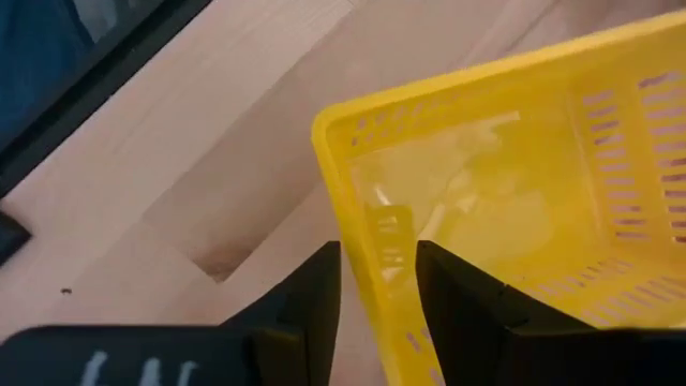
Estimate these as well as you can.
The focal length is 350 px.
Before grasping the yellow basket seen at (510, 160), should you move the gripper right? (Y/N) Y
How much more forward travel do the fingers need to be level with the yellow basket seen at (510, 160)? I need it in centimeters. 7.1 cm
